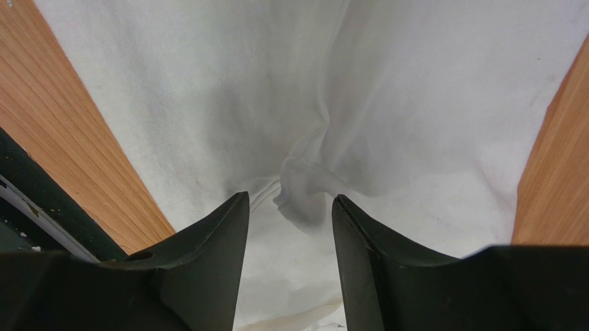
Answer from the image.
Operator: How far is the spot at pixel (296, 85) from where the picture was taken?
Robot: approx. 0.136 meters
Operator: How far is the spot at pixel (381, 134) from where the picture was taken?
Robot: approx. 0.159 meters
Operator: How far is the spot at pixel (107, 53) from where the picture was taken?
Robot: approx. 0.117 meters
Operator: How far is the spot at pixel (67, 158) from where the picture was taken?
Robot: approx. 0.143 meters
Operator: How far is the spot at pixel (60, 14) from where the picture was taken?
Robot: approx. 0.107 meters
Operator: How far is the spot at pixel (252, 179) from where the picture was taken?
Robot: approx. 0.166 meters
